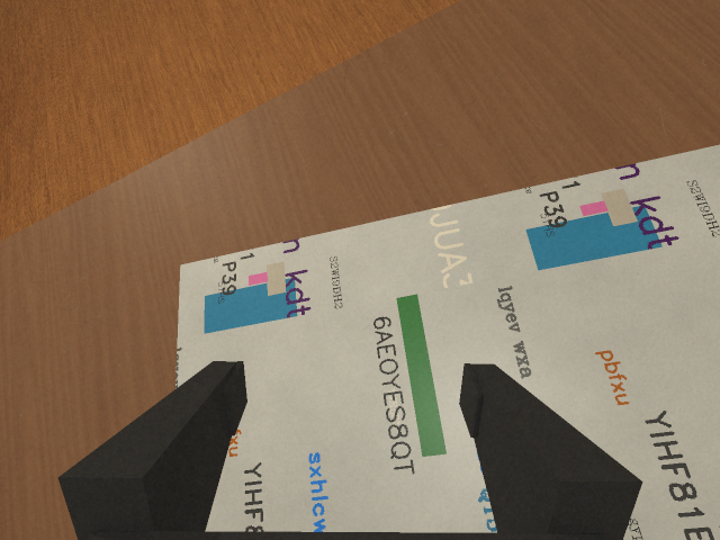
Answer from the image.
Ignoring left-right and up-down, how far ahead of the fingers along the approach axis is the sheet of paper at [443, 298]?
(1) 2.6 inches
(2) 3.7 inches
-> (1) 2.6 inches
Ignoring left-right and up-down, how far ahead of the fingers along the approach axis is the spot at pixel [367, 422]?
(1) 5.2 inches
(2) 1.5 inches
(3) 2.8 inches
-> (2) 1.5 inches
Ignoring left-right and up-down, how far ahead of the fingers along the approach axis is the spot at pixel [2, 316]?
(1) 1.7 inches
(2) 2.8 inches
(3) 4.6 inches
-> (3) 4.6 inches
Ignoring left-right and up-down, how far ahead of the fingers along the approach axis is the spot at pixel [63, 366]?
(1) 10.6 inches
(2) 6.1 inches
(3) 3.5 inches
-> (3) 3.5 inches
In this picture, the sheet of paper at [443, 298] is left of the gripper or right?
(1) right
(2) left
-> (1) right
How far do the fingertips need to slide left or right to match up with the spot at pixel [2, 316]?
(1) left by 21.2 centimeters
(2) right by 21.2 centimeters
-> (1) left by 21.2 centimeters
